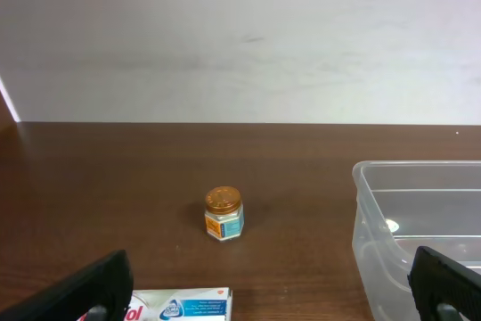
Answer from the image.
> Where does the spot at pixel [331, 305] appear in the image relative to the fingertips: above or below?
below
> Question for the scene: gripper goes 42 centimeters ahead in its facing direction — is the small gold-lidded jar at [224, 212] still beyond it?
nope
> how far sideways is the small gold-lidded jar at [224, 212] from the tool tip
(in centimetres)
left: 5.5 centimeters
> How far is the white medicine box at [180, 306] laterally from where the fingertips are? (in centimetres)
left: 7.4 centimeters
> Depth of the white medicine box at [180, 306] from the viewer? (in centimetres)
22.8 centimeters
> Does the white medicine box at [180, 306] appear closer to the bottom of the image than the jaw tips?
yep
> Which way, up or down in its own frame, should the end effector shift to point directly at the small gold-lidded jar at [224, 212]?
down
